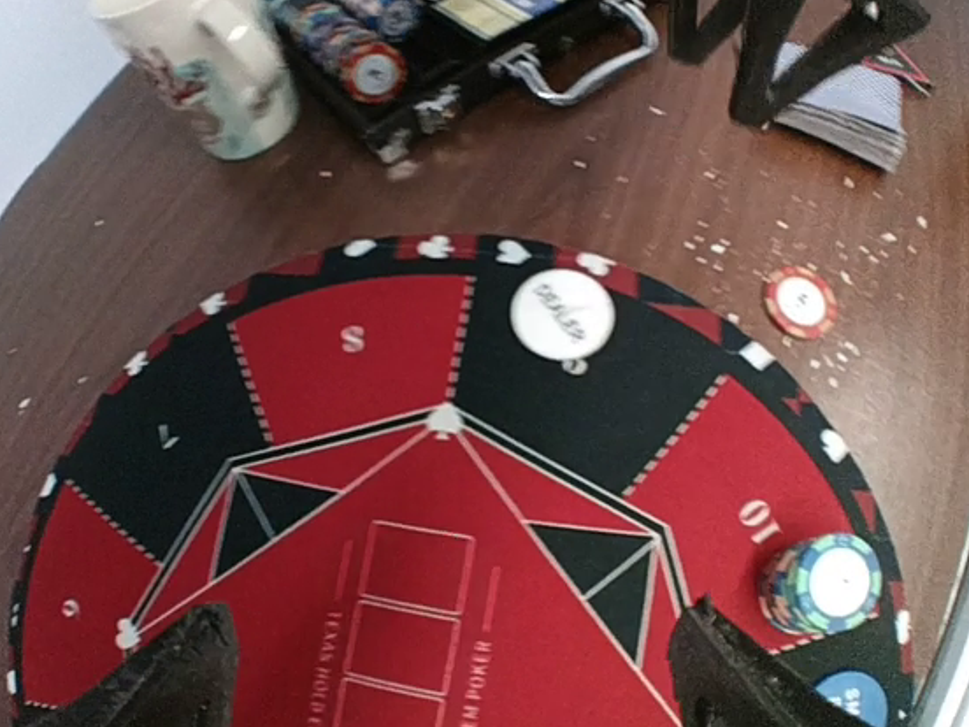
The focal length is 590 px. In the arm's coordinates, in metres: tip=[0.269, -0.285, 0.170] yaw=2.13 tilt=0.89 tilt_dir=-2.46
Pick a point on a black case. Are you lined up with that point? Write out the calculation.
Black case: pixel (455, 69)
Where the gripper would land if it went straight down: (512, 619)
Error right in the image: about -0.017 m
Error up in the image: about 0.288 m
Image right, in the arm's axes = (cos(yaw), sin(yaw)) = (cos(2.13), sin(2.13)) = (-0.531, 0.848)
Image up, in the arm's axes = (-sin(yaw), cos(yaw)) = (-0.848, -0.531)
Move = error right * image right + error up * image up = -0.017 * (-0.531, 0.848) + 0.288 * (-0.848, -0.531) = (-0.235, -0.167) m
Goal = tip + move = (0.269, -0.285) + (-0.235, -0.167) = (0.034, -0.452) m
Length of the move = sqrt((-0.235)^2 + (-0.167)^2) = 0.288 m
Lined up (within 0.02 m)? 0.288 >= 0.02, so no
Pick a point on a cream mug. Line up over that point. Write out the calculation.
Cream mug: pixel (178, 6)
Where the gripper would land if it went straight down: (512, 619)
Error right in the image: about -0.148 m
Error up in the image: about 0.273 m
Image right, in the arm's axes = (cos(yaw), sin(yaw)) = (cos(2.13), sin(2.13)) = (-0.531, 0.848)
Image up, in the arm's axes = (-sin(yaw), cos(yaw)) = (-0.848, -0.531)
Move = error right * image right + error up * image up = -0.148 * (-0.531, 0.848) + 0.273 * (-0.848, -0.531) = (-0.153, -0.270) m
Goal = tip + move = (0.269, -0.285) + (-0.153, -0.270) = (0.116, -0.555) m
Length of the move = sqrt((-0.153)^2 + (-0.270)^2) = 0.310 m
Lined up to begin with (within 0.02 m)? 0.310 >= 0.02, so no
